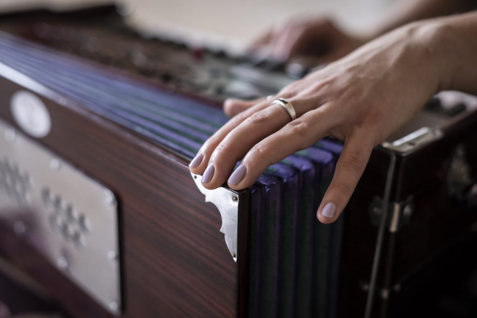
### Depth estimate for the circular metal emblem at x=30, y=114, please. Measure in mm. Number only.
538

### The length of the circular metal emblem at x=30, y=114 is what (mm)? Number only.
38

